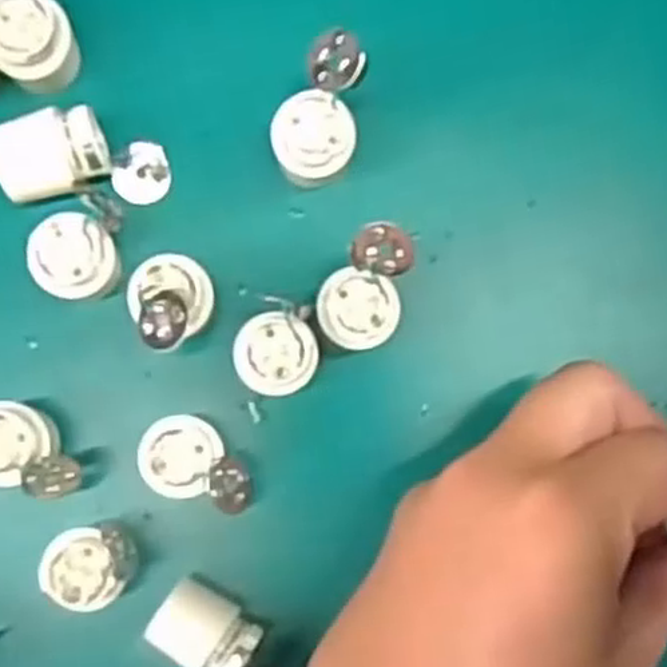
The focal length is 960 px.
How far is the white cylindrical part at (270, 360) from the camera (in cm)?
25.8
